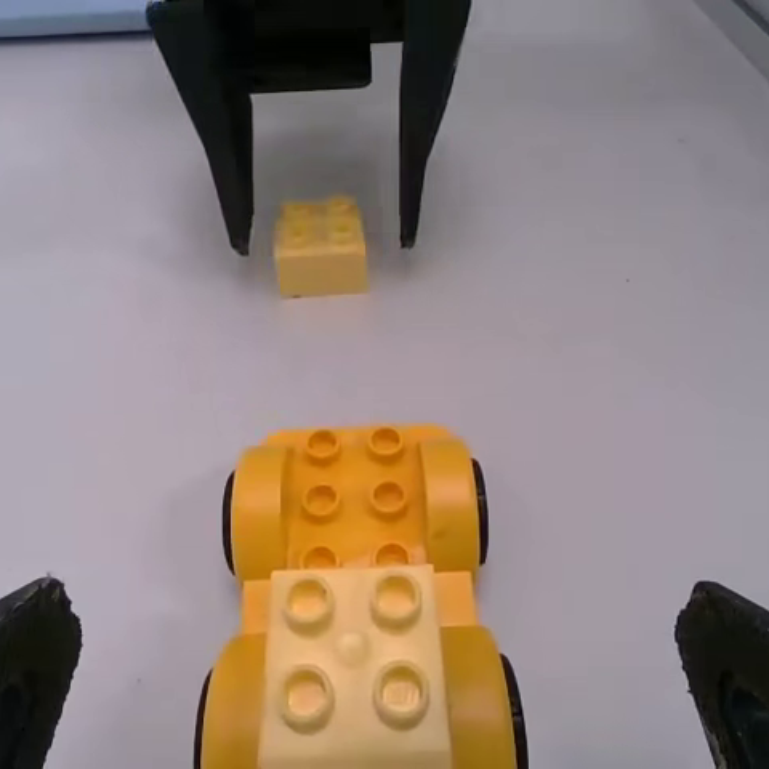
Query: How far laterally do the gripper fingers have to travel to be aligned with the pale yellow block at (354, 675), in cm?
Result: left by 0.3
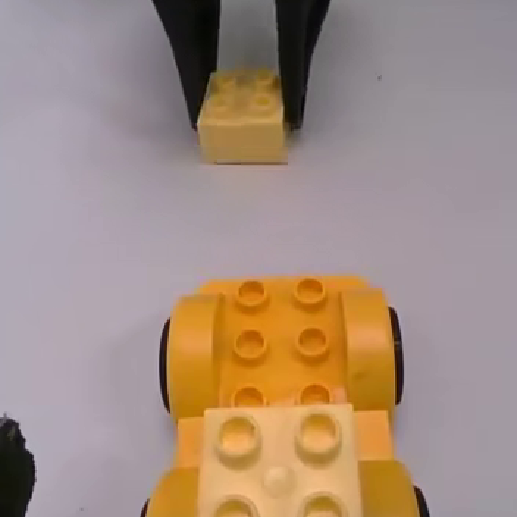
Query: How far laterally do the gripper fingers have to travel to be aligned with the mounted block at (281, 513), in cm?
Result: left by 0.4
